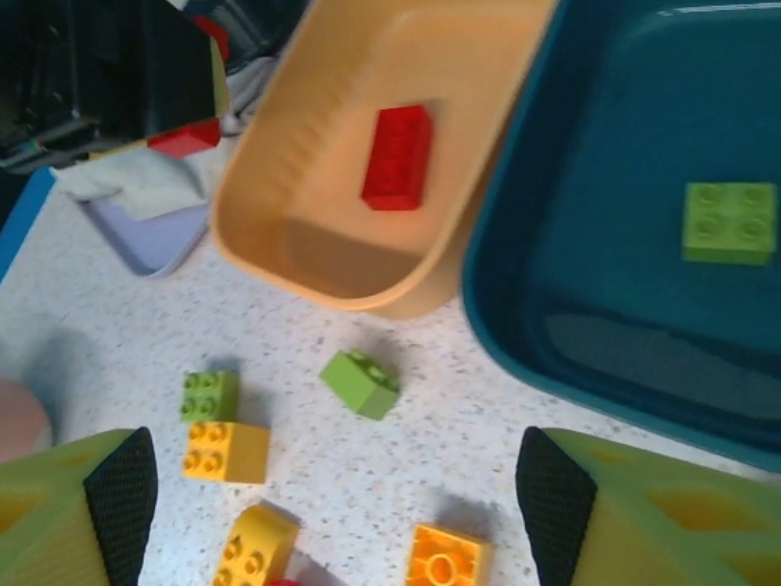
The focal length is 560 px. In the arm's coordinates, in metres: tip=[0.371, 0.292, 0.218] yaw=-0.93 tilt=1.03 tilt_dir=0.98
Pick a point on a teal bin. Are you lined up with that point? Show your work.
Teal bin: pixel (611, 117)
Going straight down, the gripper lands at: (553, 506)
Offset right in the image ≈ 0.068 m
Offset up in the image ≈ 0.194 m
Image right, in the arm's axes = (cos(yaw), sin(yaw)) = (cos(-0.93), sin(-0.93)) = (0.598, -0.802)
Image up, in the arm's axes = (-sin(yaw), cos(yaw)) = (0.802, 0.598)
Move = offset right × image right + offset up × image up = 0.068 × (0.598, -0.802) + 0.194 × (0.802, 0.598) = (0.196, 0.061) m
Target = tip + move = (0.371, 0.292) + (0.196, 0.061) = (0.567, 0.353) m
Length of the move = √(0.196² + 0.061²) = 0.205 m
Lined up (within 0.02 m)? 0.205 ≥ 0.02, so no
